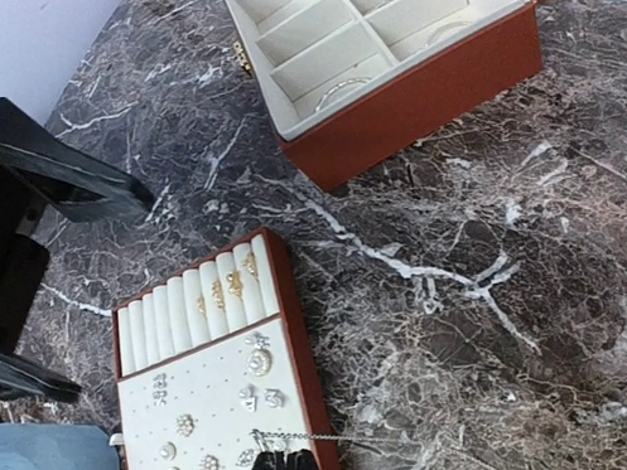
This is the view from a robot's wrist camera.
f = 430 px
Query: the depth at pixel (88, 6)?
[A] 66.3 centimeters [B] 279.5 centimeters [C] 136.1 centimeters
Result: [A]
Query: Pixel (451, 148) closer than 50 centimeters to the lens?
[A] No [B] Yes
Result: [B]
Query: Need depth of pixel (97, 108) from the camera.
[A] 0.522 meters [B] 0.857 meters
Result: [A]
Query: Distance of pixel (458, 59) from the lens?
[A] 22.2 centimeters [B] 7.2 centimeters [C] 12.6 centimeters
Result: [A]
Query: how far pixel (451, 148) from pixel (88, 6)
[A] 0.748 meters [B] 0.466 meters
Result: [A]
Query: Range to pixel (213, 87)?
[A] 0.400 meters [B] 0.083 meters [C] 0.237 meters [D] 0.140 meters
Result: [A]
